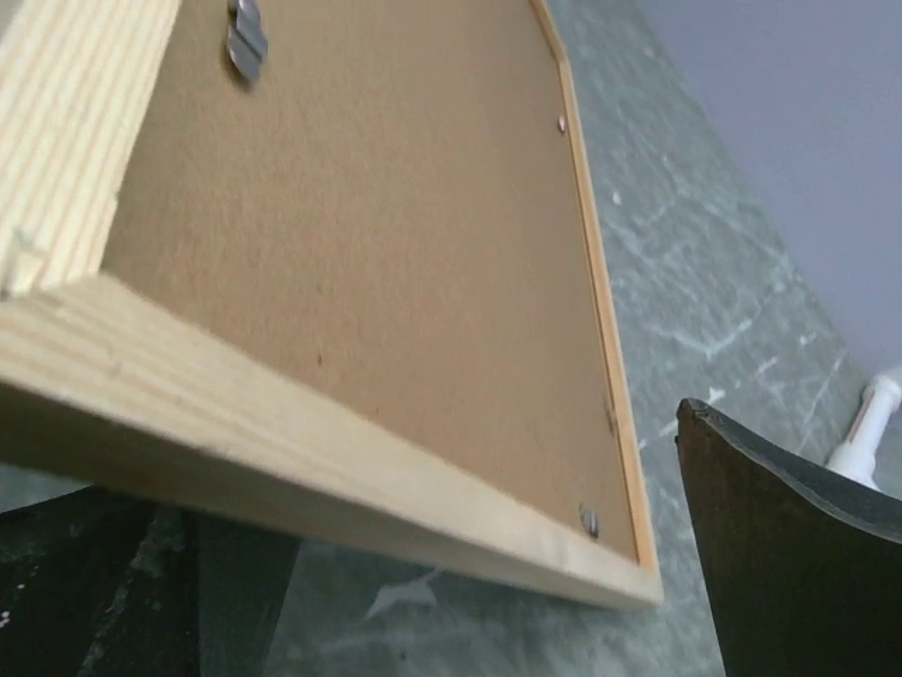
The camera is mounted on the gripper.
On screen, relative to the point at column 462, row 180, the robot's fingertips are lower.
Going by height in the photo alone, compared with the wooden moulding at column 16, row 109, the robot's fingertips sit lower.
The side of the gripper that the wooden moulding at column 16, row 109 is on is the left.
